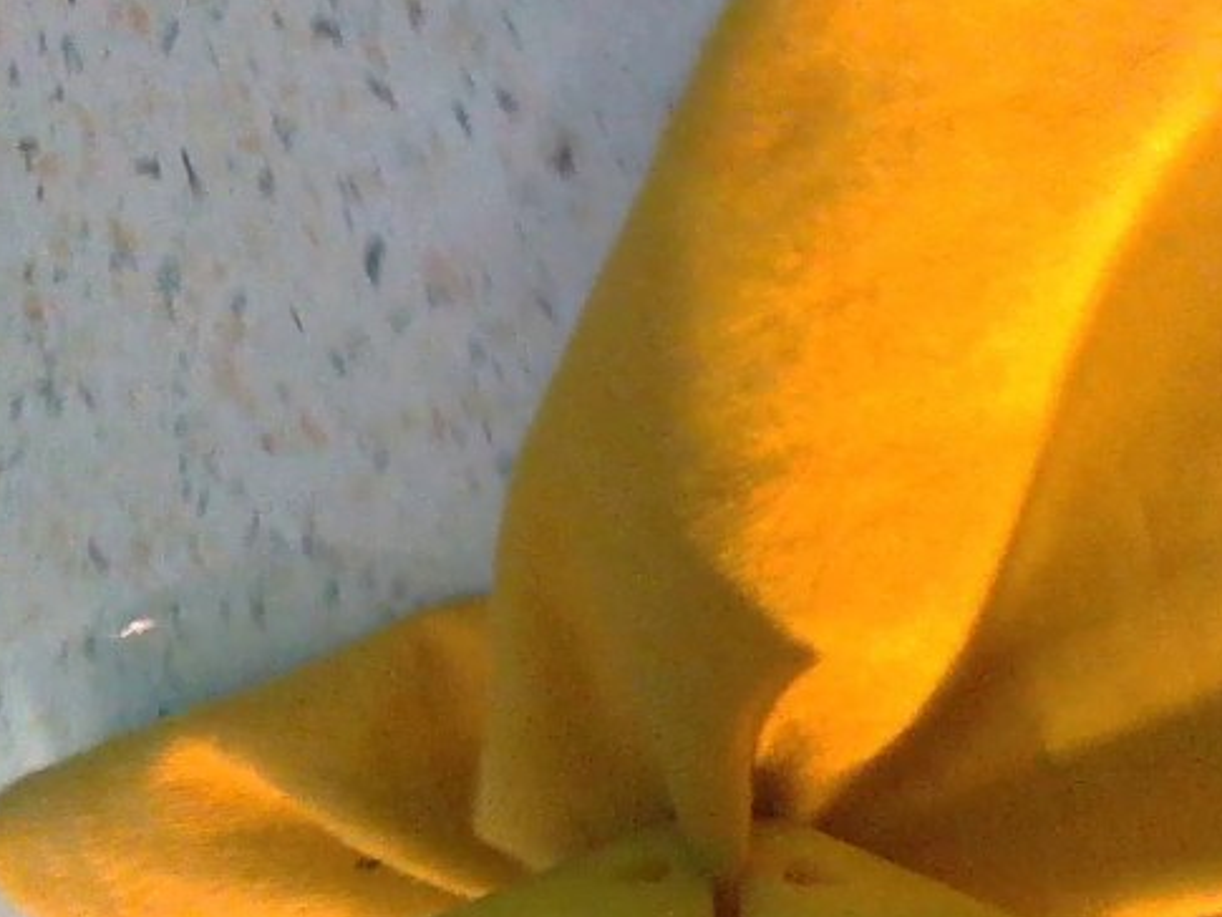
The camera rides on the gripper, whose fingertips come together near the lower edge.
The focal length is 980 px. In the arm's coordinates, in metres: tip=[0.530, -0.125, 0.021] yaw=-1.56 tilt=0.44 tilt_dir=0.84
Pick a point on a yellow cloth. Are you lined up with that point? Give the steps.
Yellow cloth: pixel (663, 666)
Spot straight below the gripper: (740, 852)
Error right in the picture: about -0.004 m
Error up in the picture: about 0.021 m
Picture right, in the arm's axes = (cos(yaw), sin(yaw)) = (cos(-1.56), sin(-1.56)) = (0.011, -1.000)
Picture up, in the arm's axes = (-sin(yaw), cos(yaw)) = (1.000, 0.011)
Move = error right * picture right + error up * picture up = -0.004 * (0.011, -1.000) + 0.021 * (1.000, 0.011) = (0.021, 0.004) m
Goal = tip + move = (0.530, -0.125) + (0.021, 0.004) = (0.551, -0.121) m
Distance to move = sqrt(0.021^2 + 0.004^2) = 0.021 m
Lined up (within 0.02 m)? 0.021 >= 0.02, so no
